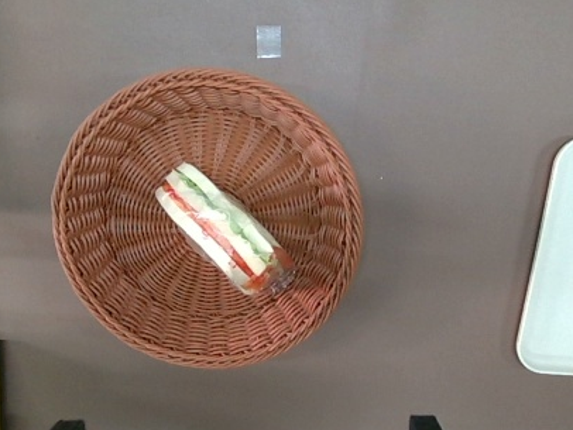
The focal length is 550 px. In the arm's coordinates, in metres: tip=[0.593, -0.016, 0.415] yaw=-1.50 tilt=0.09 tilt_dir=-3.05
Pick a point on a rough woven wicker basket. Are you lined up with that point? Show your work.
Rough woven wicker basket: at (257, 140)
Where the gripper would land: (269, 178)
Gap right in the image: about -0.011 m
Gap up in the image: about 0.038 m
Image right, in the arm's axes = (cos(yaw), sin(yaw)) = (cos(-1.50), sin(-1.50)) = (0.071, -0.997)
Image up, in the arm's axes = (-sin(yaw), cos(yaw)) = (0.997, 0.071)
Move = gap right * image right + gap up * image up = -0.011 * (0.071, -0.997) + 0.038 * (0.997, 0.071) = (0.037, 0.014) m
Target = tip + move = (0.593, -0.016) + (0.037, 0.014) = (0.630, -0.002) m
Distance to move = sqrt(0.037^2 + 0.014^2) = 0.040 m
Lined up (within 0.02 m)? 0.040 >= 0.02, so no
